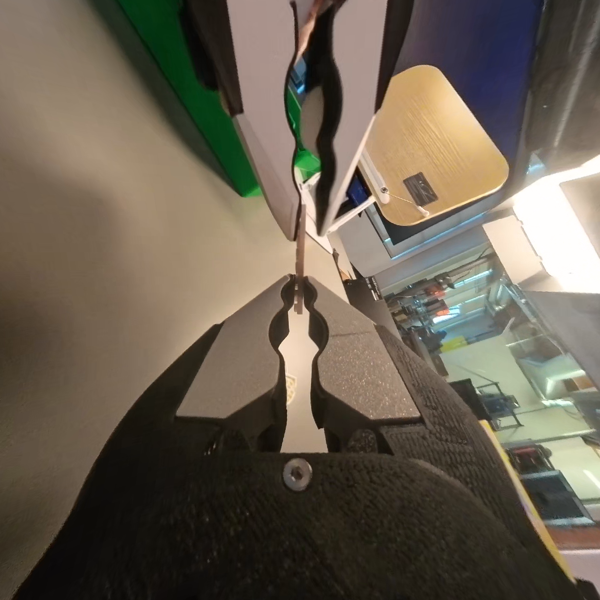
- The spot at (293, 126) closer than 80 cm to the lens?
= Yes.
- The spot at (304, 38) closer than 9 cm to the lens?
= No.
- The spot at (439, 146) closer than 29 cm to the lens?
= No.
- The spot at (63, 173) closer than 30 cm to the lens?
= Yes.
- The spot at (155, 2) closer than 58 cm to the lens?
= Yes.
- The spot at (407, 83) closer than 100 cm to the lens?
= Yes.
